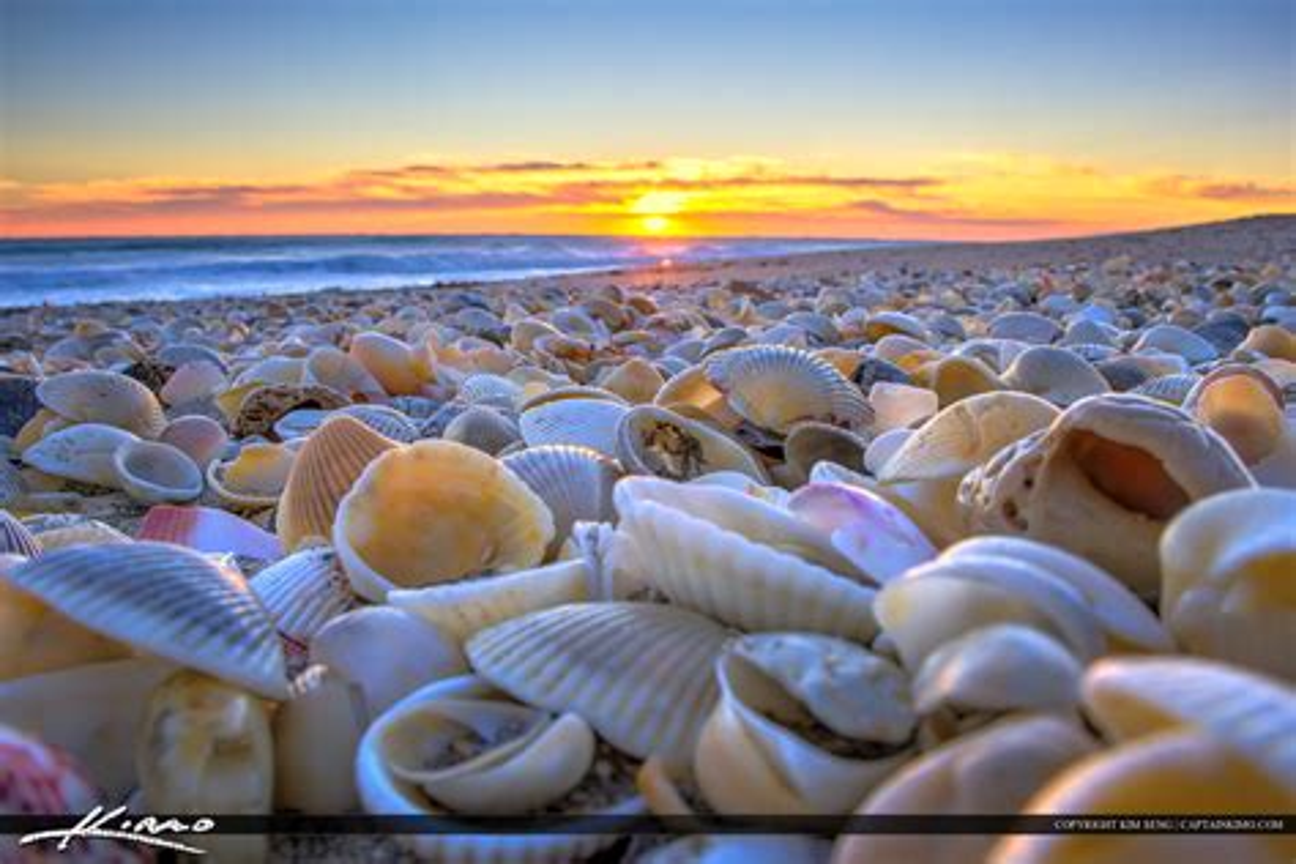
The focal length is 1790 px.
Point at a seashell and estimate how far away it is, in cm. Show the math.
Position in the image: (1103, 482)
Opposite edges: (961, 507), (1237, 460)
Size in pixels = sqrt((1237 - 961)**2 + (507 - 460)**2) = 280 px
Real size ~ 4.8 cm
Distance from the camera = focal length * real size / size in pixels = 1790 * 4.8 / 280 = 30.7 cm
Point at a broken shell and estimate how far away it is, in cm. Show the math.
Position in the image: (611, 671)
Opposite edges: (468, 641), (714, 693)
Size in pixels = sqrt((714 - 468)**2 + (693 - 641)**2) = 251 px
Real size ~ 4.0 cm
Distance from the camera = focal length * real size / size in pixels = 1790 * 4.0 / 251 = 28.5 cm
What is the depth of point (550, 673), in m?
0.285
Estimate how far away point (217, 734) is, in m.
0.278
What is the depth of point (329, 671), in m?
0.296
